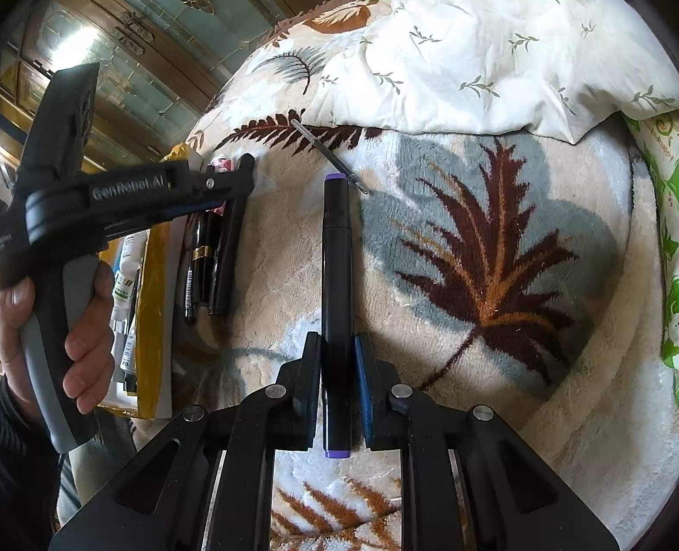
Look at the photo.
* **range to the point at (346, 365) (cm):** 11.3
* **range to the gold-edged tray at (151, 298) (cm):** 17.7
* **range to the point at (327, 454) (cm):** 10.1
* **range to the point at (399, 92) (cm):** 13.4
